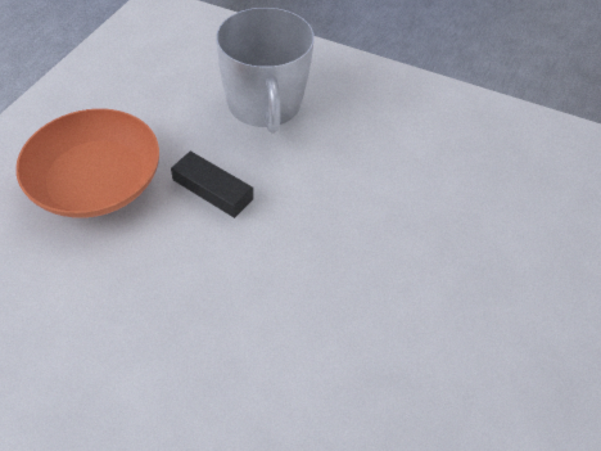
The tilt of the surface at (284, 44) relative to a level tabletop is 85°.
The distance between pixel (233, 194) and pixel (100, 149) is 13.7 centimeters.
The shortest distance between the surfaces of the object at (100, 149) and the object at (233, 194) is 1.2 centimeters.
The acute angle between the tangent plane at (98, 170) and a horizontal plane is 0°.
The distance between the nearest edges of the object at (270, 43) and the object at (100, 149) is 8.1 centimeters.
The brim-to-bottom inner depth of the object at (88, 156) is 2.3 centimeters.
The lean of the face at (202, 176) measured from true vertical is 89°.
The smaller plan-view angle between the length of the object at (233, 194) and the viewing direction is 60°.
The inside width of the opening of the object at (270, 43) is 8.4 centimeters.
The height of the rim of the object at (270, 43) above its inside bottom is 7.3 centimeters.
